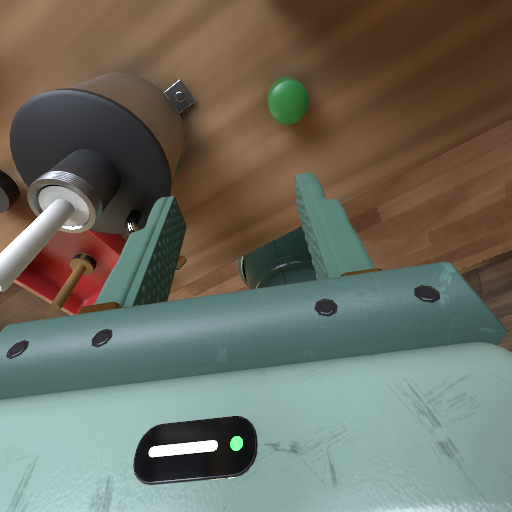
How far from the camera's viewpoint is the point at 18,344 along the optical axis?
67 mm

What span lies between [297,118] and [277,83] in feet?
0.12

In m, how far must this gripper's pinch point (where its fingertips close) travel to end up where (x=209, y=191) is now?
0.23

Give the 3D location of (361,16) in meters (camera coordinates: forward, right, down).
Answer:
(0.262, 0.097, -0.220)

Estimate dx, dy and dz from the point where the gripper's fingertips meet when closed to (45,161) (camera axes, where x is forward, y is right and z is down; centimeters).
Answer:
(7.6, -15.7, -4.7)

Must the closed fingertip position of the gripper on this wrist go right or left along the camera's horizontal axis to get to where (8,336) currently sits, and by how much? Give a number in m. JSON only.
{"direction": "left", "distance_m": 0.051}

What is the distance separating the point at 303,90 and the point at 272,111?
35 millimetres

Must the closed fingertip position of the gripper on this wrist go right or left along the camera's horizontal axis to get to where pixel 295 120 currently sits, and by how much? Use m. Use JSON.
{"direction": "right", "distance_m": 0.050}

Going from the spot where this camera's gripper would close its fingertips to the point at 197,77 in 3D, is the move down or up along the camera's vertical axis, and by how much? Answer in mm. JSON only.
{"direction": "up", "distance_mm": 152}

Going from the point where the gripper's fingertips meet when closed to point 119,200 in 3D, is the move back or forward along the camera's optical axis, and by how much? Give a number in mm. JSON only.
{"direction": "forward", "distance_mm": 100}

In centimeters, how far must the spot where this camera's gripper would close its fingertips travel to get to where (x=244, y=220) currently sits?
25.1

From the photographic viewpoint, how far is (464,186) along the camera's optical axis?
1265 mm

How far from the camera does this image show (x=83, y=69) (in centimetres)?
28.1

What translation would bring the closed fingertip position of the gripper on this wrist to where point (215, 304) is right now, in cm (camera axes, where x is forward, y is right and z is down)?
(-8.3, 0.0, 4.0)

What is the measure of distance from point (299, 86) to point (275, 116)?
0.03 metres

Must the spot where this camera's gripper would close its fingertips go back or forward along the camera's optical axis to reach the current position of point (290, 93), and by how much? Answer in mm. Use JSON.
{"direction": "forward", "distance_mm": 125}

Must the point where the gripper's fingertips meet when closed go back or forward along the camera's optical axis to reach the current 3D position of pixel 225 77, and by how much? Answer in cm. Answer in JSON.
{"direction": "forward", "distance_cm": 13.9}

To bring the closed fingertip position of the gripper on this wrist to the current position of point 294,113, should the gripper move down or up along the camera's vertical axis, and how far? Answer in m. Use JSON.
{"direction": "up", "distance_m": 0.115}

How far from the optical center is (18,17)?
25.5 centimetres

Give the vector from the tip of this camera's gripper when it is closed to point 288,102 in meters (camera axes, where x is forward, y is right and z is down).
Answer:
(0.130, 0.041, -0.122)
